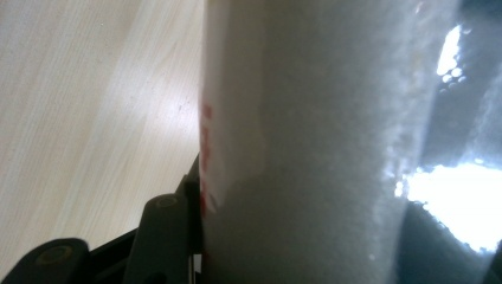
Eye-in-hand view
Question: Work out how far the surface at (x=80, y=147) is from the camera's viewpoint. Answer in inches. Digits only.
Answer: 8.1

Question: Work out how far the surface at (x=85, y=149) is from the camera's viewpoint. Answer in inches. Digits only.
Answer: 8.3

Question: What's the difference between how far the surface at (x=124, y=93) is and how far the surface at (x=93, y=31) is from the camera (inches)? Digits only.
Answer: 2.1

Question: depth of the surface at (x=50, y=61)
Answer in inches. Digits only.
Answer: 6.3

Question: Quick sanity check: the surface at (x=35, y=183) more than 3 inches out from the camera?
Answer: yes

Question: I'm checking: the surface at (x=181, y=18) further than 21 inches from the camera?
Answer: no

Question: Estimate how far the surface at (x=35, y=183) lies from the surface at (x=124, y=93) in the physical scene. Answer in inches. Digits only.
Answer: 3.9

